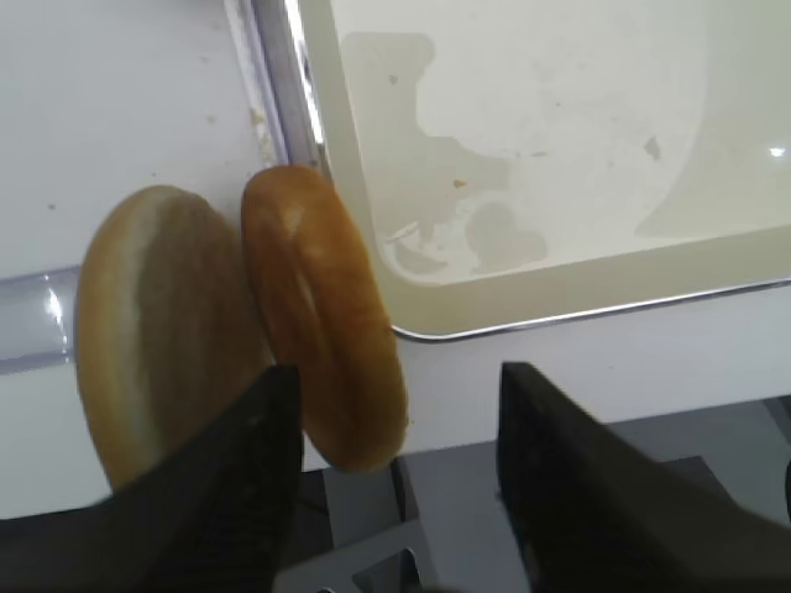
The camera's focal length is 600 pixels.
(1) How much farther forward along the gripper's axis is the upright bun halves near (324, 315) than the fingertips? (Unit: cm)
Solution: 2.1
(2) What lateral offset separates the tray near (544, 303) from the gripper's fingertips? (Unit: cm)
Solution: 4.9 to the right
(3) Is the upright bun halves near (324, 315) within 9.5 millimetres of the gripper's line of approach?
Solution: Nope
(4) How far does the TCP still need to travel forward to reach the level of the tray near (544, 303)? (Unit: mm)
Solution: 81
